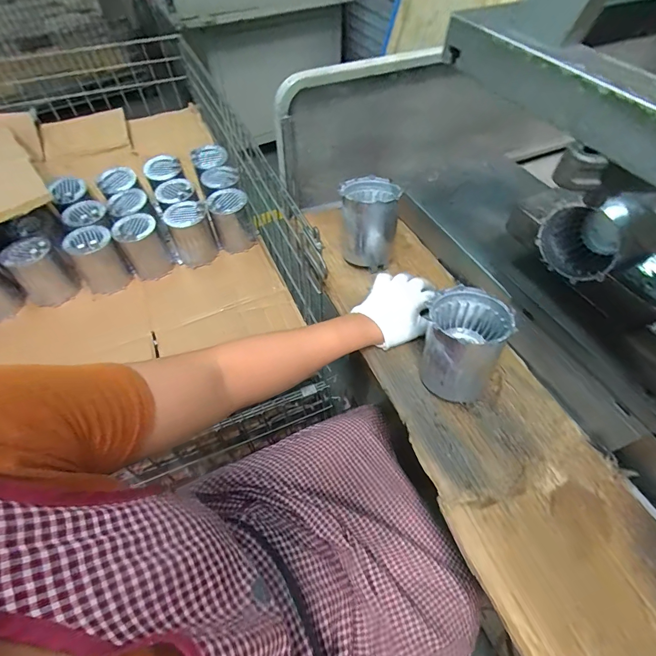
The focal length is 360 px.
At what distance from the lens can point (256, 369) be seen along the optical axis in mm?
413

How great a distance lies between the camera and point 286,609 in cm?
36.6

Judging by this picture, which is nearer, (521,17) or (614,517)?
(521,17)

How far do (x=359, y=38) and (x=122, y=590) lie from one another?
237.6 centimetres

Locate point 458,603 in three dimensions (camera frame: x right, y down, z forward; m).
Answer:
(0.179, 0.379, 0.497)

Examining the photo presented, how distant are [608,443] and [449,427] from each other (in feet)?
0.623

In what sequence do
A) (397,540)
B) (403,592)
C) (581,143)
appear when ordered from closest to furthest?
(581,143) < (403,592) < (397,540)

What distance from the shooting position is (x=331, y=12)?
5.470 ft

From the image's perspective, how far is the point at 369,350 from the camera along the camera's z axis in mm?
517

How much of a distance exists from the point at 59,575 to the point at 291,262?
61.6 cm

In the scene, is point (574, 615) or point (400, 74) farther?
point (400, 74)

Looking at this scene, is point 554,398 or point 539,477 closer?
point 539,477

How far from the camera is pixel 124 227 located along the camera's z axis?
29.09 inches

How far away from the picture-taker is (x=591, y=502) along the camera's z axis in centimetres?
40.4

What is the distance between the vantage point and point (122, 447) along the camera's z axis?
0.281 m

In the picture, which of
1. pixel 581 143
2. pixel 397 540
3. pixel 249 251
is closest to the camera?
pixel 581 143

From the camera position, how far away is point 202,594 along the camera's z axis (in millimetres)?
253

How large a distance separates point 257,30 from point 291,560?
209.0cm

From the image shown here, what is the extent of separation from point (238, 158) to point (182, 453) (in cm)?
69.5

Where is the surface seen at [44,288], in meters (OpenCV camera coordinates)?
(-0.572, -0.079, 0.730)

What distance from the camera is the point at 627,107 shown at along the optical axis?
0.841 feet

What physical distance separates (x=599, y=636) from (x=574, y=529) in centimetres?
8.8

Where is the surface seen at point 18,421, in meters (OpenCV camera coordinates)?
(-0.187, 0.056, 0.217)
